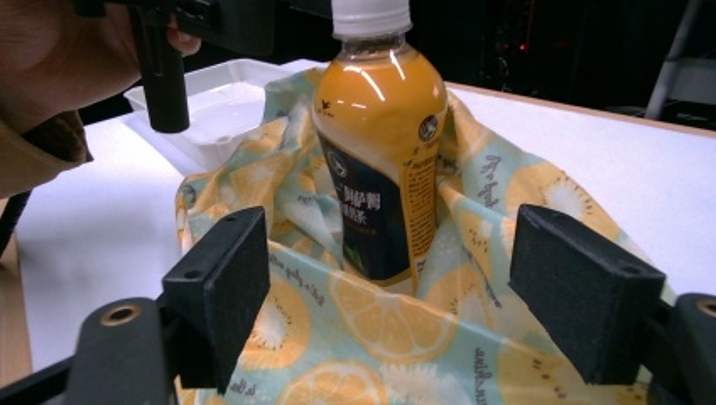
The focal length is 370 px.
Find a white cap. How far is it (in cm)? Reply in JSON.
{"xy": [367, 19], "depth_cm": 13.6}
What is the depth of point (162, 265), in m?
0.275
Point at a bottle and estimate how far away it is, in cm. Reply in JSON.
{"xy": [379, 112], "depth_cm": 14.1}
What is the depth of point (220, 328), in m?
0.069
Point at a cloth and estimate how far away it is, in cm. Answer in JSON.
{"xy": [352, 343], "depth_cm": 16.8}
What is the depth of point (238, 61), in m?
0.641
